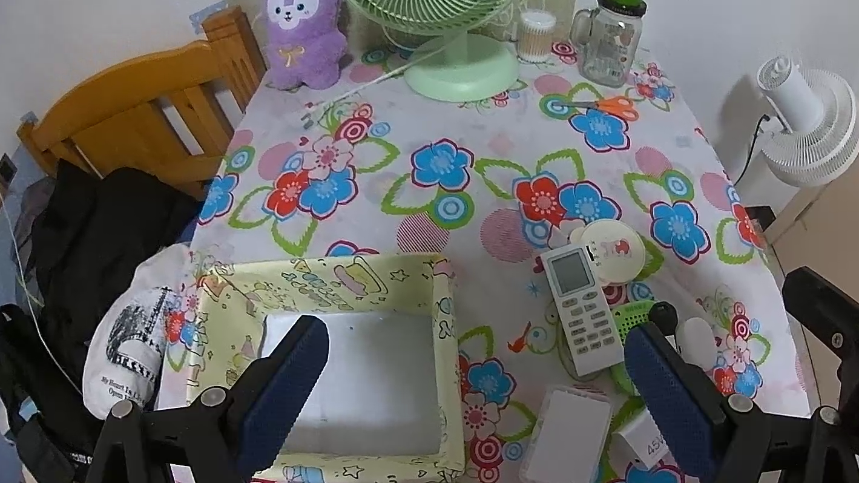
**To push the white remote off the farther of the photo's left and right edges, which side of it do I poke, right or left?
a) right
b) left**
a) right

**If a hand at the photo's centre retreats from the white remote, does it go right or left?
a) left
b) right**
a) left

